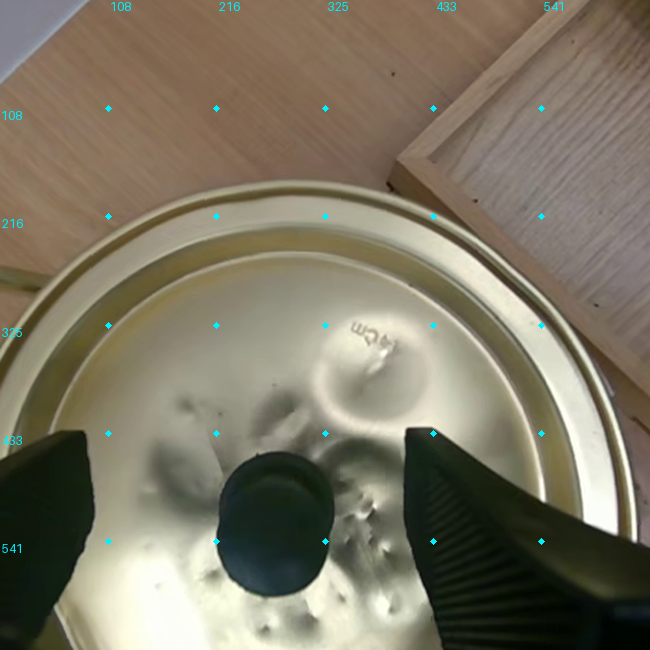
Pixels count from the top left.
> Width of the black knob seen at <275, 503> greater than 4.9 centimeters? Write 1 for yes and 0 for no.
0
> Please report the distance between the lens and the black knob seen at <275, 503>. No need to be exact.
11 centimeters.
